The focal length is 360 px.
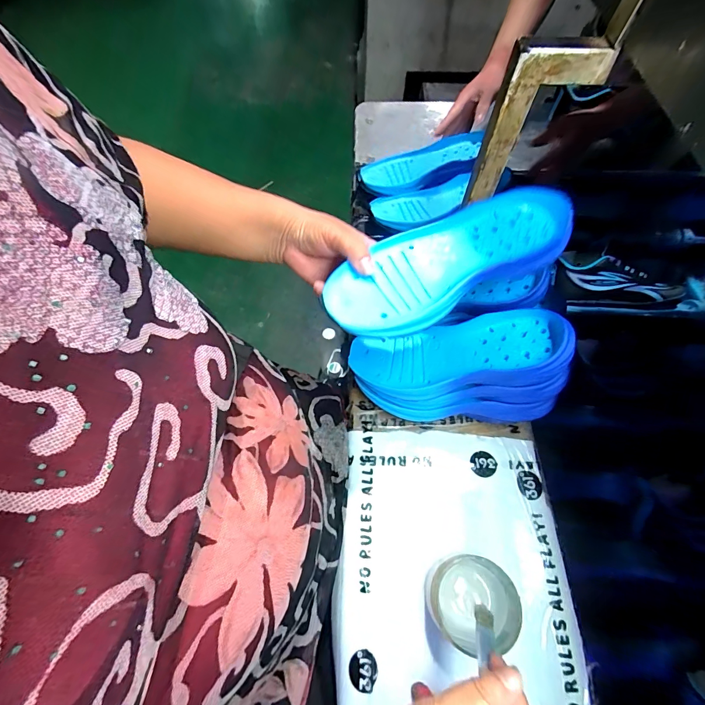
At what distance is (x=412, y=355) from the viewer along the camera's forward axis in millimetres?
443

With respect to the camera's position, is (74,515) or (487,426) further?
(487,426)

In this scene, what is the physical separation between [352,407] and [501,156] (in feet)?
1.116

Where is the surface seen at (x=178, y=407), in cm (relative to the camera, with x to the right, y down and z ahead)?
(-10.1, 3.2, 20.8)

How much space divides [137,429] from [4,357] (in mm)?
60

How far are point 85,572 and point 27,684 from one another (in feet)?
0.123

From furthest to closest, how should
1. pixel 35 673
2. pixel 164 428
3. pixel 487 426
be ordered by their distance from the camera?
pixel 487 426 → pixel 164 428 → pixel 35 673

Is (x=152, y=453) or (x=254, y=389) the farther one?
(x=254, y=389)

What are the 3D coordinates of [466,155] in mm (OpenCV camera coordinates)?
(203, -352, 641)

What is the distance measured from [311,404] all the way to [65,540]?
33.2 cm

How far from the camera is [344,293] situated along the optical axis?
1.049 feet

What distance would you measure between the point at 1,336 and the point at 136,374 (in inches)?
2.07

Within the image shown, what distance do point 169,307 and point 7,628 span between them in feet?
0.520

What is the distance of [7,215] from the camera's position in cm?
14.7

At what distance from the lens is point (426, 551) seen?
1.339 feet

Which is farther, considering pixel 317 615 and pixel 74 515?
pixel 317 615

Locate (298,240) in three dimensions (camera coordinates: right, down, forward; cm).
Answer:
(-5.3, -11.0, 35.5)

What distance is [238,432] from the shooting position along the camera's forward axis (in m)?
0.295

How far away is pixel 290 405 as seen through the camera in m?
0.354

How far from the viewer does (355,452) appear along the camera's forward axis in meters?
0.463

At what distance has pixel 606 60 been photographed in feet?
0.951

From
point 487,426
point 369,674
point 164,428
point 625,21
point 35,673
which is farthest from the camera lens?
point 487,426

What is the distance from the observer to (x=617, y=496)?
0.483 m
